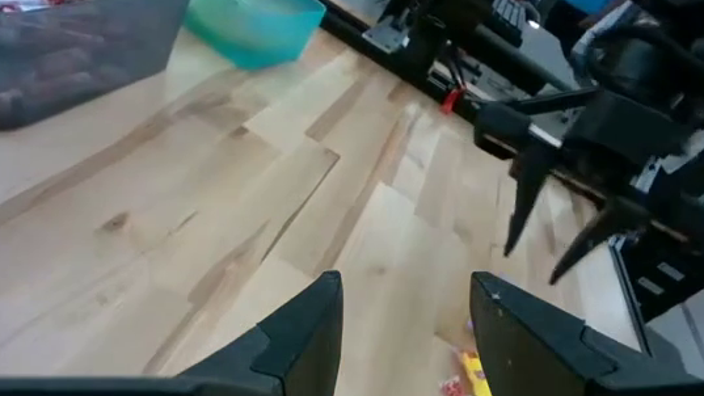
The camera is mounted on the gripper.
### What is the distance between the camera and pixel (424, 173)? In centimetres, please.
Around 46.8 centimetres.

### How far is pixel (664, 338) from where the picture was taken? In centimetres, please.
Its depth is about 211.0 centimetres.

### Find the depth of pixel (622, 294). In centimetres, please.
Its depth is about 47.4 centimetres.

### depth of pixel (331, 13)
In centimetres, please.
64.6 centimetres or so.

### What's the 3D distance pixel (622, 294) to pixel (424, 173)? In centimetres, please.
That's roughly 27.2 centimetres.

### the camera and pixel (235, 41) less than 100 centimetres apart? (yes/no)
yes

